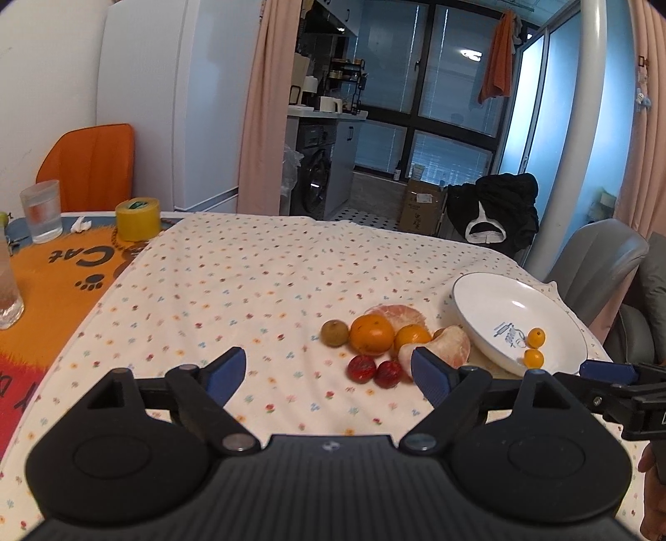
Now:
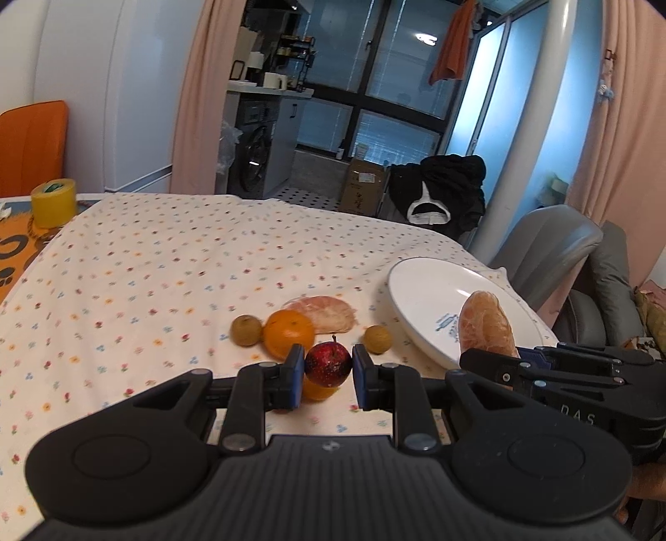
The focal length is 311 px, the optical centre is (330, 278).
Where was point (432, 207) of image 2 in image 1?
[488, 226]
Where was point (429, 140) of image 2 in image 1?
[482, 159]
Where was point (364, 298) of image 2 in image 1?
[432, 308]
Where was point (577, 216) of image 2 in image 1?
[625, 229]
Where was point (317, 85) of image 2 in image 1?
[371, 107]
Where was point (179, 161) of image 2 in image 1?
[245, 183]
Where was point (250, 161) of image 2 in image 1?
[311, 183]
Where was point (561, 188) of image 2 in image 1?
[610, 202]
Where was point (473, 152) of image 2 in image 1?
[524, 170]
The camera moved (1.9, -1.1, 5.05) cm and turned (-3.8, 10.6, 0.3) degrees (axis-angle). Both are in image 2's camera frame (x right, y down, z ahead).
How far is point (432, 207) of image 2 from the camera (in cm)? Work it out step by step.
Match in image 1: (488, 226)
Lens distortion: too large to triangulate
Depth by eye ≈ 119.3 cm
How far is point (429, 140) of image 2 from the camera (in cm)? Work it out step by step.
Match in image 1: (482, 159)
Lens distortion: too large to triangulate
Depth by eye ≈ 247.7 cm
